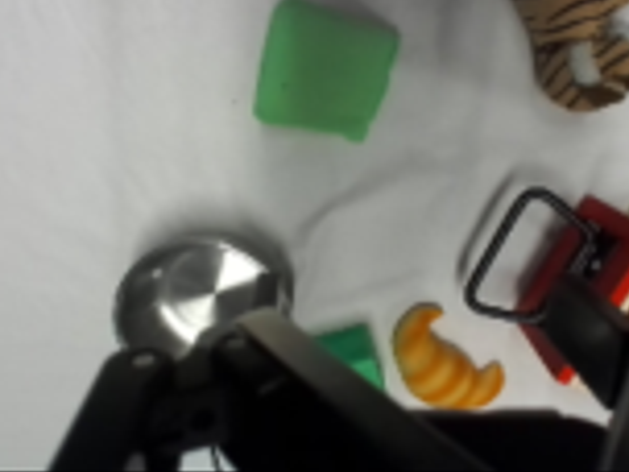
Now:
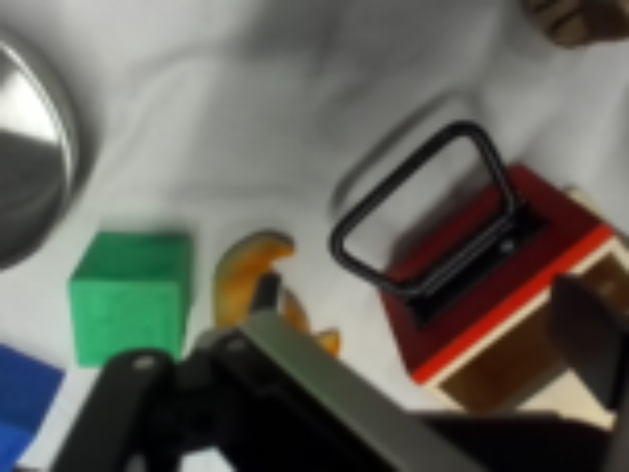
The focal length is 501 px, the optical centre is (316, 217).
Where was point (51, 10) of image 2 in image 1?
[246, 212]
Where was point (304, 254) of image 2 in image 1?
[451, 313]
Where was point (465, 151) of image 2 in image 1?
[541, 207]
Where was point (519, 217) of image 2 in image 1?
[598, 240]
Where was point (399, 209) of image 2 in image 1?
[509, 258]
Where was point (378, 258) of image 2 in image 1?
[508, 300]
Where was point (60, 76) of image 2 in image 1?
[259, 248]
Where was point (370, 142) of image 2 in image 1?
[469, 219]
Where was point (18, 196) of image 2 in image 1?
hidden
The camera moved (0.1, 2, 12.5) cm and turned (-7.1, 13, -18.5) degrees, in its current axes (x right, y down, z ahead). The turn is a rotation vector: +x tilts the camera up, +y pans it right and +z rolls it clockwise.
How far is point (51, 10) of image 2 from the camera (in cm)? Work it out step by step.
Same point in image 1: (246, 212)
Lens distortion: small
Corrected for the turn = (246, 212) rotated by (7.1, -13, 18.5) degrees = (141, 105)
Disparity in y = 105 - 10 = 95 px
Pixels from centre = 105 - 217 = -112 px
Depth = (focal length * move down - pixels from centre * move ahead) / disparity = (501 * 2 - (-112) * 12.5) / 95 = (1002 - (-1400)) / 95 = 2402 / 95 = 25.3 cm
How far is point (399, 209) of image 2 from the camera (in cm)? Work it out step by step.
Same point in image 1: (509, 258)
Lens distortion: small
Corrected for the turn = (509, 258) rotated by (7.1, -13, 18.5) degrees = (376, 234)
Disparity in y = 234 - 209 = 25 px
Pixels from centre = 234 - 217 = 17 px
Depth = (focal length * move down - pixels from centre * move ahead) / disparity = (501 * 2 - 17 * 12.5) / 25 = (1002 - 212.5) / 25 = 789.5 / 25 = 31.6 cm
